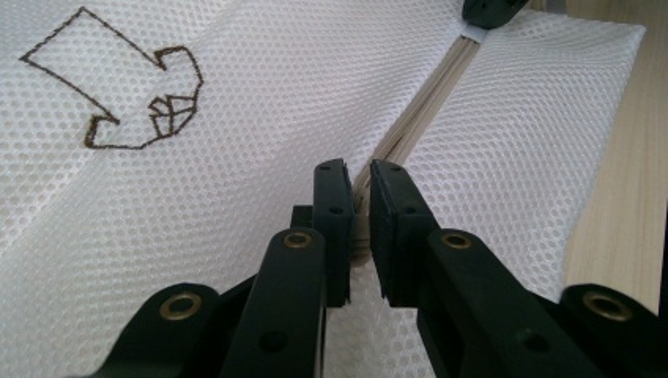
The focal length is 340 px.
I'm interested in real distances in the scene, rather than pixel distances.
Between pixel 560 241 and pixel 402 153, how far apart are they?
82 millimetres

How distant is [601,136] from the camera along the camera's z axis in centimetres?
17.2

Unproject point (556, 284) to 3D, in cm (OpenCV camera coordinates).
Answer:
(9.7, 4.1, 14.8)

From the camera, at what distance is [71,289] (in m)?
0.123

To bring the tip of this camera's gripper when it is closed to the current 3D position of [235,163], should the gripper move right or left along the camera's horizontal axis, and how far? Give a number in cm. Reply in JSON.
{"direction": "left", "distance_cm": 5.2}

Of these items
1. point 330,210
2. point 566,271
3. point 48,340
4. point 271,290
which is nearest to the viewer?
point 271,290

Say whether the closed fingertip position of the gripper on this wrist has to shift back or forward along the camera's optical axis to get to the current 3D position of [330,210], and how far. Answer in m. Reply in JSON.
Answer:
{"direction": "back", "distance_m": 0.026}

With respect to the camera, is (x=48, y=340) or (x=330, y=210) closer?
(x=330, y=210)

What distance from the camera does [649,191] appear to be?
0.564ft

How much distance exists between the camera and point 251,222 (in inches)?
5.49

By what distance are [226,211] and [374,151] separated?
0.069m

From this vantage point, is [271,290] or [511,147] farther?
[511,147]

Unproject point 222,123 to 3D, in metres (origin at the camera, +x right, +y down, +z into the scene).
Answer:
(-0.049, -0.029, 0.149)

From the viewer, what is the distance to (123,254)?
0.424 feet

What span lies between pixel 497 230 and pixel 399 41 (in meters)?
0.105

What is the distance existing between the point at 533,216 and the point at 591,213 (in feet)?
0.111

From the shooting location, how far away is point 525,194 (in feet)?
0.516

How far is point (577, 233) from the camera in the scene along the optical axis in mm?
159

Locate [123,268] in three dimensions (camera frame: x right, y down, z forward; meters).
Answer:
(-0.079, 0.030, 0.128)

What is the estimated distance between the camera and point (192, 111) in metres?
0.149

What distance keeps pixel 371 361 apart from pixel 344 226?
4.8 cm

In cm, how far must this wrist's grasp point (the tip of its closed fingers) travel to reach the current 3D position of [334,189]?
2.0

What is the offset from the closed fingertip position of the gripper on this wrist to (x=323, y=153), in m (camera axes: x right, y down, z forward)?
(-0.015, -0.018, 0.041)

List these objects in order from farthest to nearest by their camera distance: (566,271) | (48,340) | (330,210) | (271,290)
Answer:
1. (566,271)
2. (48,340)
3. (330,210)
4. (271,290)

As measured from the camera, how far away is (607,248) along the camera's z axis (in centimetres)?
15.9

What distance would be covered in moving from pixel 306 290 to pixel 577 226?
0.156 m

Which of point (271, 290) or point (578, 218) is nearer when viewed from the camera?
point (271, 290)
